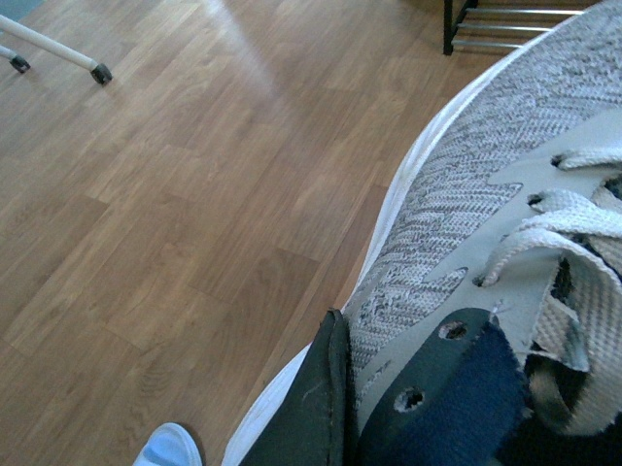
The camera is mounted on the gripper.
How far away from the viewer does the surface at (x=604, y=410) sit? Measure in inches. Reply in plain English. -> Around 2.8 inches.
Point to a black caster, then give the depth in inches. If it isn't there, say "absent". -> (x=101, y=74), 48.5 inches
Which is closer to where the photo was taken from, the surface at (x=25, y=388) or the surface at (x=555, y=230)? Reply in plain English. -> The surface at (x=555, y=230), by the look of it.
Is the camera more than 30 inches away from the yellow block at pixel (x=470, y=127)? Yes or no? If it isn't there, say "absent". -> absent
